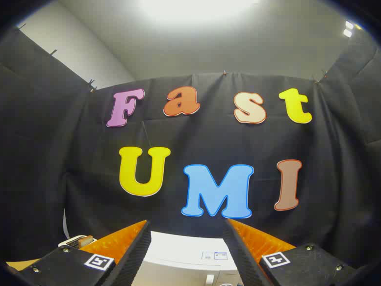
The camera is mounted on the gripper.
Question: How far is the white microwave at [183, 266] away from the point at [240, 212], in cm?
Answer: I'd say 40.1 cm.

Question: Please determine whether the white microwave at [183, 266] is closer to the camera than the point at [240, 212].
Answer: Yes

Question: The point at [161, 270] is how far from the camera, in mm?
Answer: Approximately 326 mm.

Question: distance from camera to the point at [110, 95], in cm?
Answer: Roughly 105.5 cm from the viewpoint.

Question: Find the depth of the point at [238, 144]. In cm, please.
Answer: Estimated at 75.6 cm.

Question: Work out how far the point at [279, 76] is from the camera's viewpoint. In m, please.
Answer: Depth: 0.882 m.

